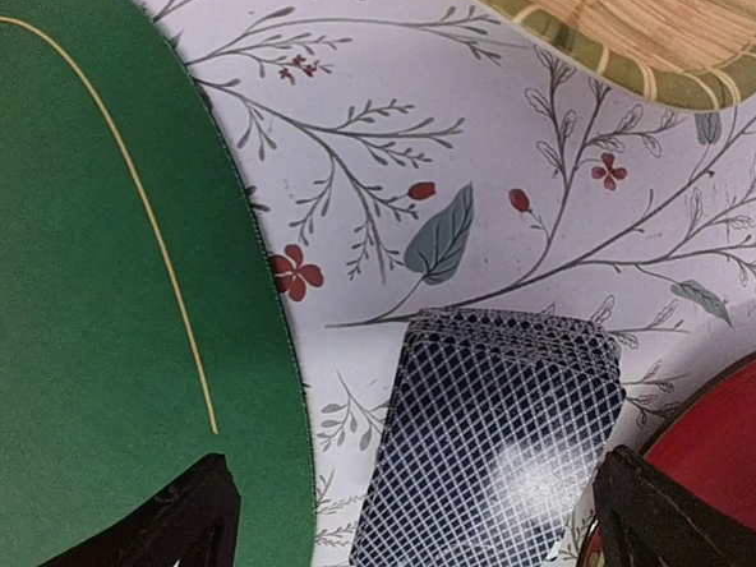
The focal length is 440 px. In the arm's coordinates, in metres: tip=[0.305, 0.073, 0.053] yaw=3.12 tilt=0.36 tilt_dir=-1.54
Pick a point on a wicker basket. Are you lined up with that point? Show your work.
Wicker basket: at (687, 31)
Where the gripper would land: (417, 444)
Offset right in the picture ≈ 0.089 m
Offset up in the picture ≈ 0.122 m
Picture right, in the arm's axes = (cos(yaw), sin(yaw)) = (cos(3.12), sin(3.12)) = (-1.000, 0.022)
Picture up, in the arm's axes = (-sin(yaw), cos(yaw)) = (-0.022, -1.000)
Move = offset right × picture right + offset up × picture up = 0.089 × (-1.000, 0.022) + 0.122 × (-0.022, -1.000) = (-0.092, -0.120) m
New position = tip + move = (0.305, 0.073) + (-0.092, -0.120) = (0.213, -0.047) m
Distance to move = √((-0.092)² + (-0.120)²) = 0.151 m
Lined up (within 0.02 m)? 0.151 ≥ 0.02, so no
